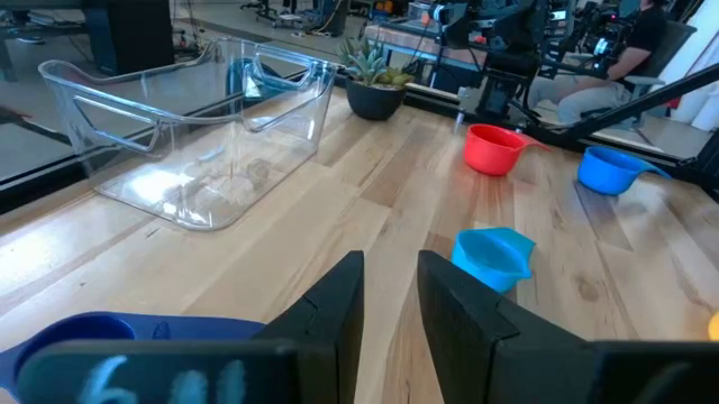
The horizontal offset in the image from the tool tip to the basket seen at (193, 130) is 12.9 centimeters to the left.
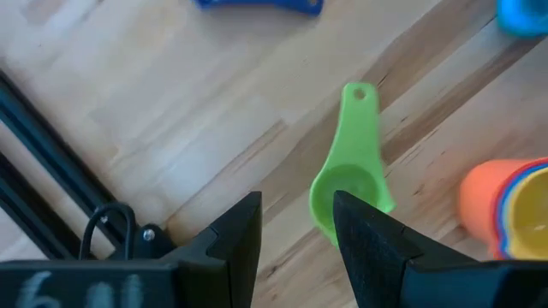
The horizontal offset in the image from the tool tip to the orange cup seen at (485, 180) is 16.6 centimeters to the right.
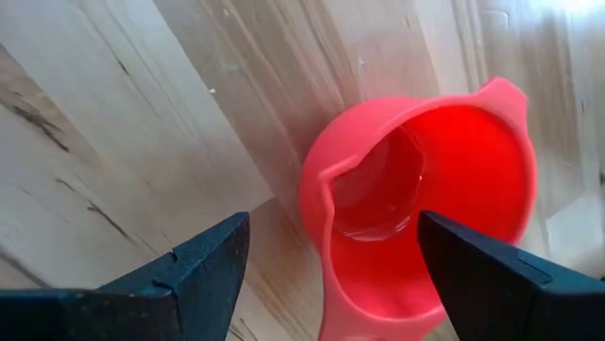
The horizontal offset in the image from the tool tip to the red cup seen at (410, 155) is 3.6 centimeters to the right.
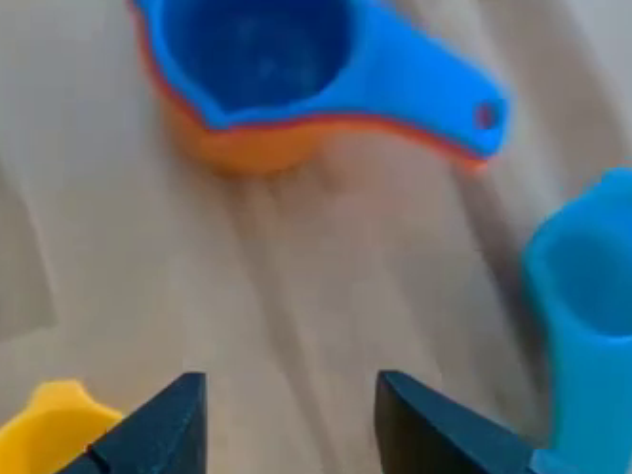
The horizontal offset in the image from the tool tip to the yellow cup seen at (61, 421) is 7.5 centimeters to the left.
